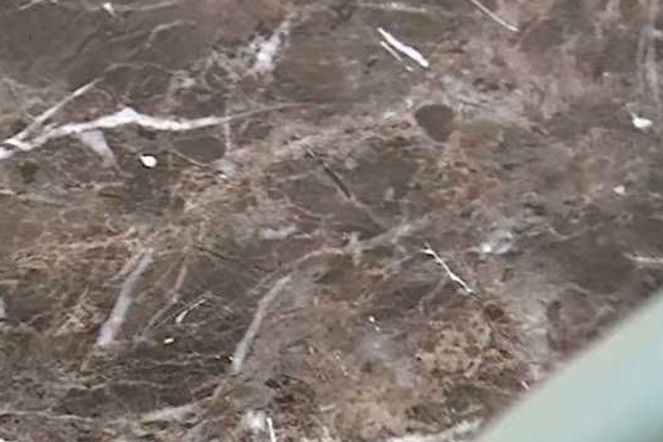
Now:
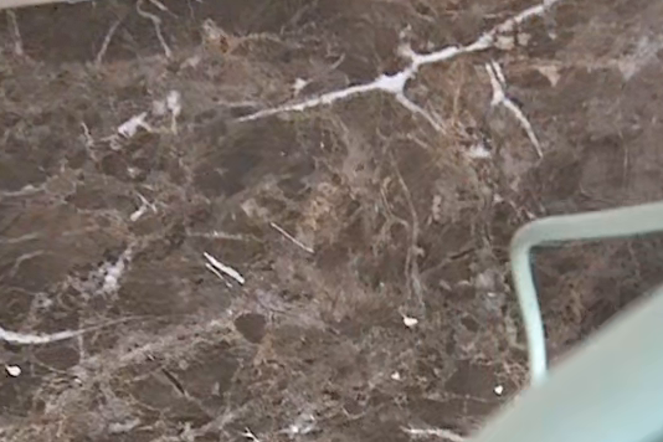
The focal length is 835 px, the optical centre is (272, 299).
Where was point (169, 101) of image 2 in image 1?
out of view
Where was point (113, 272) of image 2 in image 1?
[267, 49]
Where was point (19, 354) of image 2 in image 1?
[154, 142]
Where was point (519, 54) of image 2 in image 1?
out of view
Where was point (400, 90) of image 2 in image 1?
out of view
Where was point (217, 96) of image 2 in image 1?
out of view
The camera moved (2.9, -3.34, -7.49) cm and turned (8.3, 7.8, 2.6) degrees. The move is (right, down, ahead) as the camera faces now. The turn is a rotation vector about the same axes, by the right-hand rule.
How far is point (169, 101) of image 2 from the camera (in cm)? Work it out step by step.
Match in image 1: out of view, so can't triangulate
Estimated depth ≈ 49.2 cm
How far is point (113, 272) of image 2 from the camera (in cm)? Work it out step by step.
Match in image 1: (267, 49)
Lens distortion: small, but non-square pixels can throw off triangulation
Estimated depth ≈ 44.4 cm
